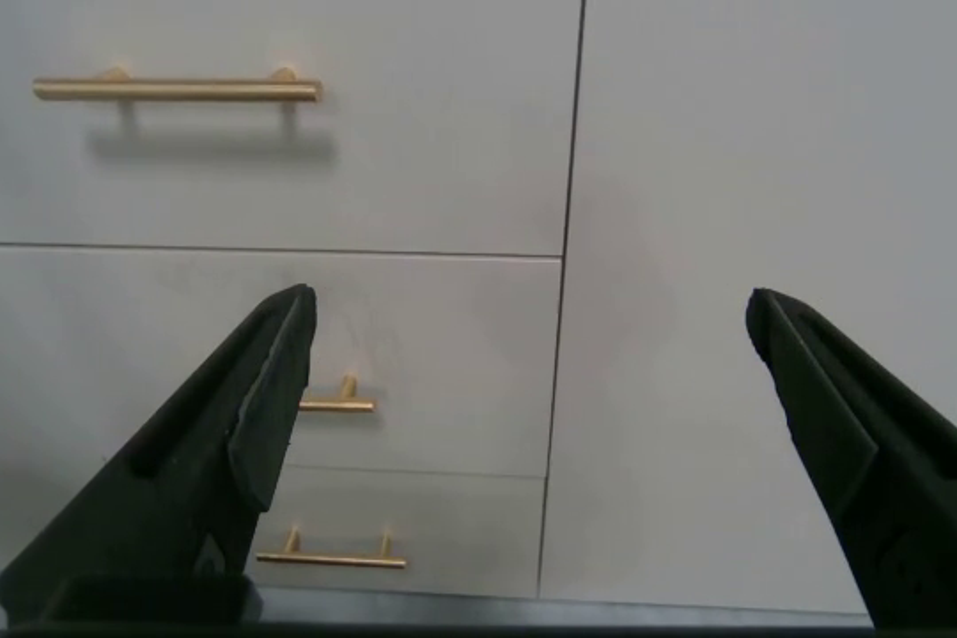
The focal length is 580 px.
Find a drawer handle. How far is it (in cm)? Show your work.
Pixel: (112, 87)
Endpoints: (32, 85), (321, 85)
Apparent span = 321 - 32 = 289 px
True span ≈ 14.1 cm
Distance = focal length · true span / apparent span = 580 · 14.1 / 289 = 28.3 cm
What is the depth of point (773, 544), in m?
0.61
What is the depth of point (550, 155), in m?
0.33
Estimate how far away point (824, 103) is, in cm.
30.7
